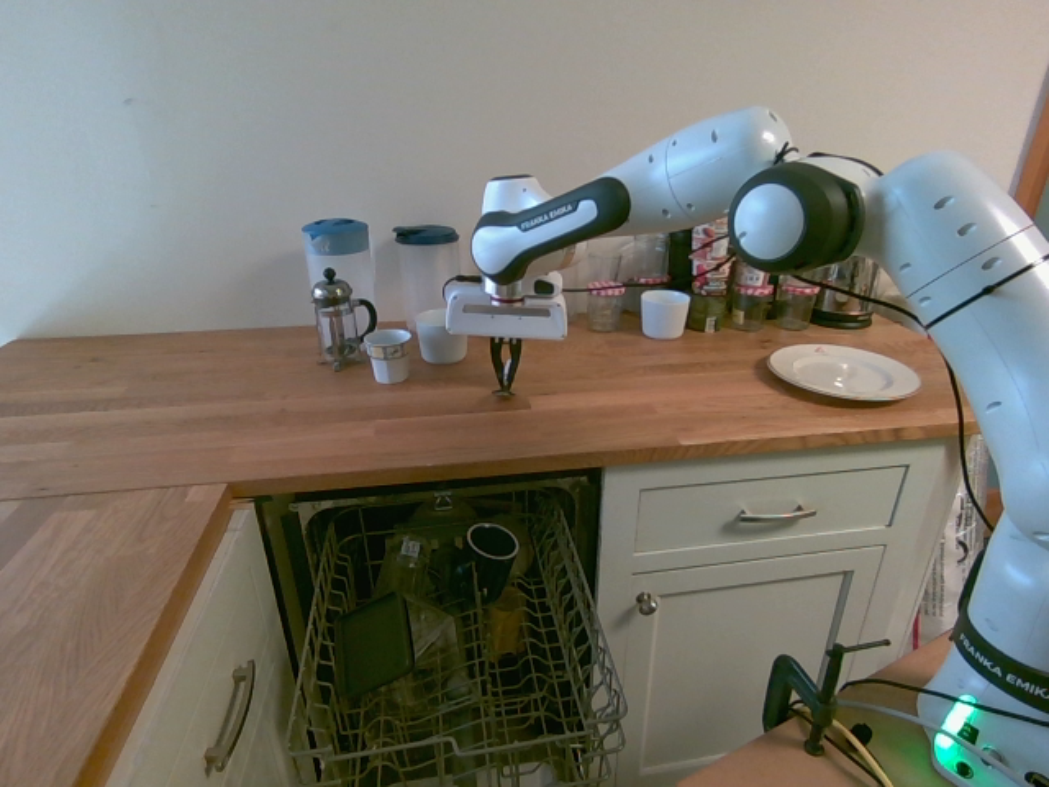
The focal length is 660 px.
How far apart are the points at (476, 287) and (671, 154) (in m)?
0.422
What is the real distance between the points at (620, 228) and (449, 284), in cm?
37.0
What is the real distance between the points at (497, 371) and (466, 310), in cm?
11.9
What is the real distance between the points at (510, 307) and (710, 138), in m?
0.446
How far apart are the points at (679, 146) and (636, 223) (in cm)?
9.5
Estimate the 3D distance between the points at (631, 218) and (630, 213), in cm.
0.6
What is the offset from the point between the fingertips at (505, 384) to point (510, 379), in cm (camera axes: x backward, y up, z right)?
1.8, 0.8, 0.9
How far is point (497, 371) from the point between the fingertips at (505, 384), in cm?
3.4
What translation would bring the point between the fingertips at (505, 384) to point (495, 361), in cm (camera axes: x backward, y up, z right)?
3.1, 3.8, -1.6
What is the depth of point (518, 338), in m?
1.084
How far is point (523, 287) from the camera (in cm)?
101.5
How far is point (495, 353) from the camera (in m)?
1.099
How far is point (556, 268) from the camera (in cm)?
93.7
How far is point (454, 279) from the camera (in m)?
1.053
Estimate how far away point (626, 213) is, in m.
0.758
